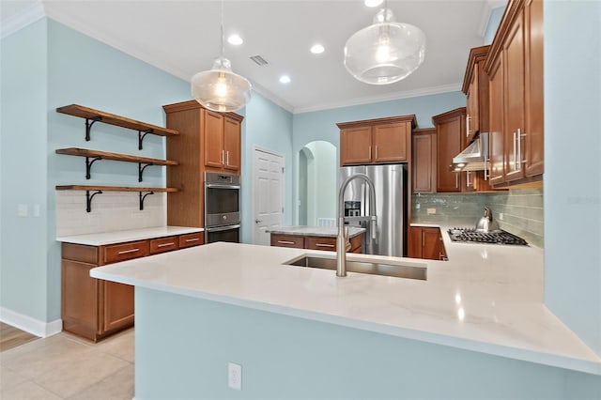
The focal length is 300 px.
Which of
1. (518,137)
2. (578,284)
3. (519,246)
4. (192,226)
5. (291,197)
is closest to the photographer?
(578,284)

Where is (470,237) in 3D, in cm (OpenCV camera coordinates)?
(161, 35, 286)

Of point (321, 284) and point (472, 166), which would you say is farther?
point (472, 166)

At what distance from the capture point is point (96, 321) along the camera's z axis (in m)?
2.59

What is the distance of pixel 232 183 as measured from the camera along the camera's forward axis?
165 inches

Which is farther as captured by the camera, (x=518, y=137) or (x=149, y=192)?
(x=149, y=192)

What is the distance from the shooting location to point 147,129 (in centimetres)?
347

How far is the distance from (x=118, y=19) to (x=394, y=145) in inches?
147

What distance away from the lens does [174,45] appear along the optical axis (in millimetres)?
3475

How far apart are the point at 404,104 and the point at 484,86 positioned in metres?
2.82

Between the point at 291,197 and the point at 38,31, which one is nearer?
the point at 38,31

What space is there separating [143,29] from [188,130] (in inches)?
44.4

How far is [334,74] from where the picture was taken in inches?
172

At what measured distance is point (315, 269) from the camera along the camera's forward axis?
1.54 m

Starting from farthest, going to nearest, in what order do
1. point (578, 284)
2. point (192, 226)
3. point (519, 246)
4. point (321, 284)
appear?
point (192, 226) > point (519, 246) > point (321, 284) > point (578, 284)

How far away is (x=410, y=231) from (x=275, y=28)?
10.9ft

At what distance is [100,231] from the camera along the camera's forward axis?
314 cm

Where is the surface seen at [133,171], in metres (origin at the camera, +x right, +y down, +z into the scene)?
(-1.93, -0.33, 3.50)

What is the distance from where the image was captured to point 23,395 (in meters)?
1.92

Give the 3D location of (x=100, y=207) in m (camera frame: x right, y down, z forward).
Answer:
(-2.10, 0.07, 3.16)

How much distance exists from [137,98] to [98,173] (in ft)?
3.31

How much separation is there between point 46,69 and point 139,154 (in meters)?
1.13

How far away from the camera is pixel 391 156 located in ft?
15.1
